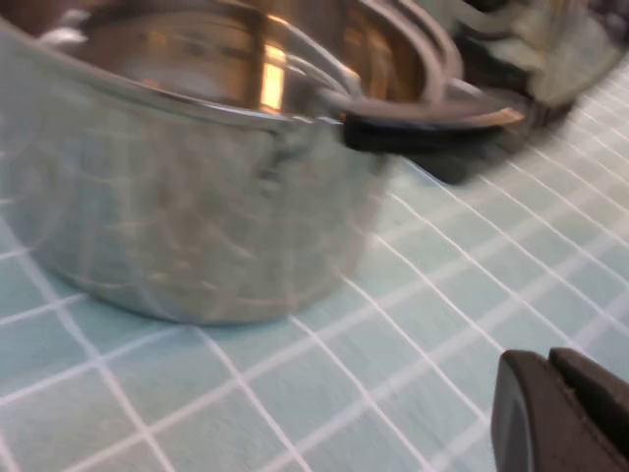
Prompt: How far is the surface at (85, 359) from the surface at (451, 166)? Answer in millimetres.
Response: My estimate is 344 millimetres.

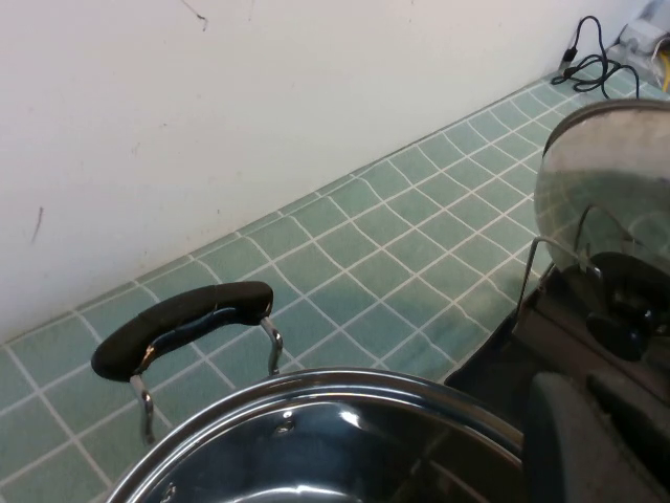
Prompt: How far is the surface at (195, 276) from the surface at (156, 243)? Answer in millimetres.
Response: My estimate is 40 millimetres.

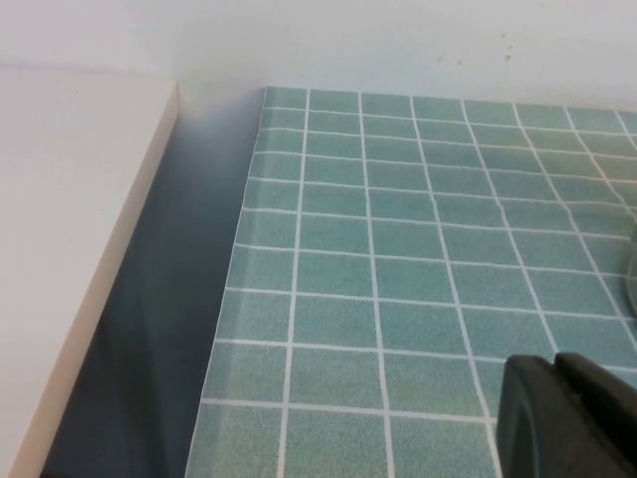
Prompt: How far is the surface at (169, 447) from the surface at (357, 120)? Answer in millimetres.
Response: My estimate is 584 millimetres.

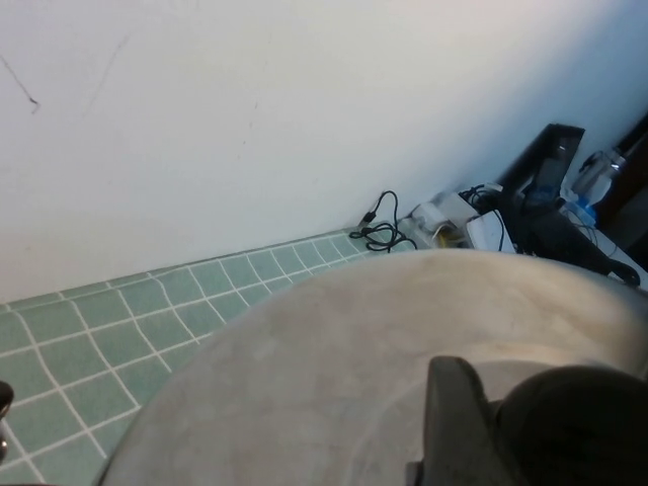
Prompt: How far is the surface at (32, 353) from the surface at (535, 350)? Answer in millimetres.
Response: My estimate is 376 millimetres.

